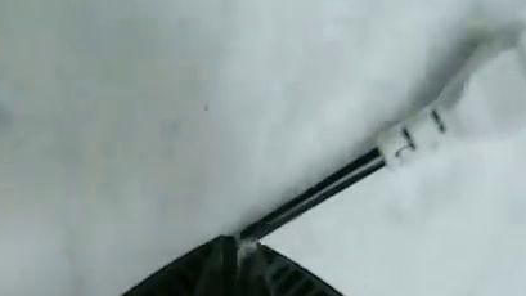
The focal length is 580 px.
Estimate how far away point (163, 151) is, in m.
0.140
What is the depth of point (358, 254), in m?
0.149
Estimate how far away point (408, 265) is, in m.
0.150
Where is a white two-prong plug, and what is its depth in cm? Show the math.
Location: (506, 92)
Opposite edges: (483, 42), (509, 131)
Size in the image = sqrt((509 - 483)**2 + (131 - 42)**2) = 93 px
Physical size ~ 2.3 cm
Distance from the camera = focal length * physical size / size in the image = 580 * 2.3 / 93 = 14.3 cm
